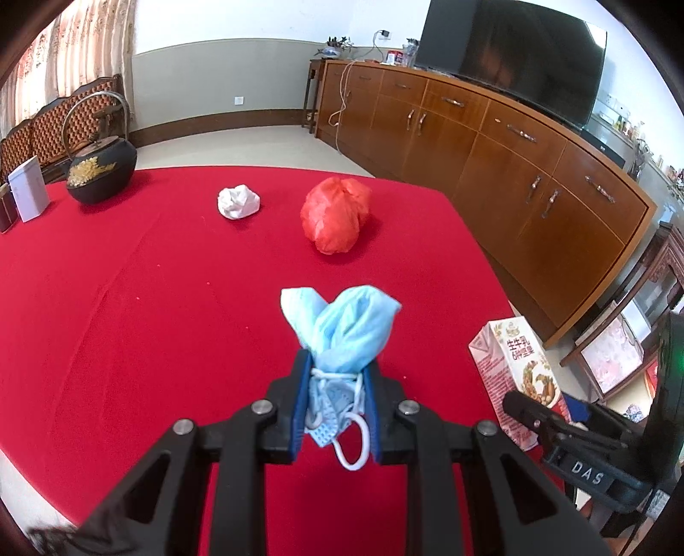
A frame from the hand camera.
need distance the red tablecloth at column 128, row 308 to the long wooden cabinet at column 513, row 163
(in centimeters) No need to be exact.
119 cm
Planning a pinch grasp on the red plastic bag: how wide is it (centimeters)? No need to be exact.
6 cm
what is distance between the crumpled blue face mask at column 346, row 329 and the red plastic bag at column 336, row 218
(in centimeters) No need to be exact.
15 cm
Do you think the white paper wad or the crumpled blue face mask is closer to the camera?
The crumpled blue face mask
